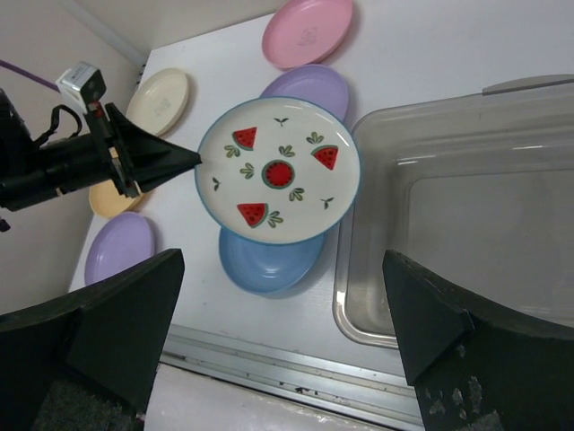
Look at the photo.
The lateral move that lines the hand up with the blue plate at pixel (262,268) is 49 millimetres left.
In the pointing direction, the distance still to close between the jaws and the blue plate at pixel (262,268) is 223 millimetres.
